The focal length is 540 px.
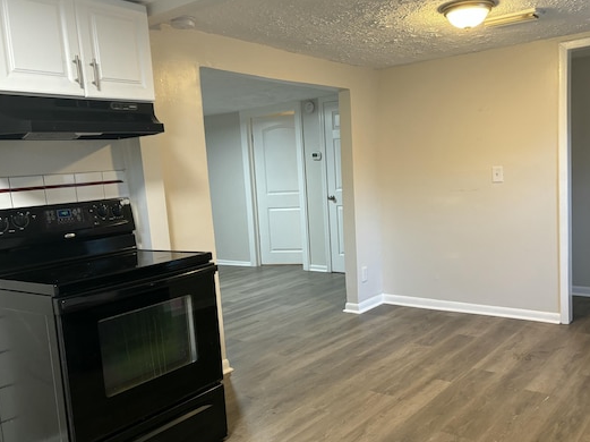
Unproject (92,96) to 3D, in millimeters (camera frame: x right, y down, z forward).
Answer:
(-848, -519, 2323)

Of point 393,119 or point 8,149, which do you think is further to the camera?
point 393,119

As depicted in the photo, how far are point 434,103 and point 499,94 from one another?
1.71 ft

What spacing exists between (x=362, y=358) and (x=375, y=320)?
0.87m

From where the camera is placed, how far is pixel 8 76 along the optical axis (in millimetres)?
2072

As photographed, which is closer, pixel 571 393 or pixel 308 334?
pixel 571 393

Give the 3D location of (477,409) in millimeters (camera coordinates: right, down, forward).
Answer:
(916, 948, 2683)

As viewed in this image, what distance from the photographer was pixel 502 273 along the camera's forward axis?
13.7 feet

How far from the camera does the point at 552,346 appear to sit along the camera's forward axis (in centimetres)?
348

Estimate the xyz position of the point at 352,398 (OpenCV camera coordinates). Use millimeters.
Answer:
(312, 958, 2909)

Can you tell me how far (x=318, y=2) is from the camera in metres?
2.71

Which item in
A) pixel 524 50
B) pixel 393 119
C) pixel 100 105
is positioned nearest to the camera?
pixel 100 105

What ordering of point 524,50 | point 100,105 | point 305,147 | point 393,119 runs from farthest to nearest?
point 305,147, point 393,119, point 524,50, point 100,105

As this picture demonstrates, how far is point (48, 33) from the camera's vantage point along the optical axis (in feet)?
7.20

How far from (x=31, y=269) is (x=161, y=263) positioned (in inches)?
23.0

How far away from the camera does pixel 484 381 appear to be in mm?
3017

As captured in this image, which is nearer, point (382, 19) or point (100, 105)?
point (100, 105)

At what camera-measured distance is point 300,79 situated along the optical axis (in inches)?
153

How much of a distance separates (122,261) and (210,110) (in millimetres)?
4639

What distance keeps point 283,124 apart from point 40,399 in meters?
5.14

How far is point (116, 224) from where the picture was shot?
2708 millimetres

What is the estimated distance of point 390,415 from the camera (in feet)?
8.83

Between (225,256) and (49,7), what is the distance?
5372mm
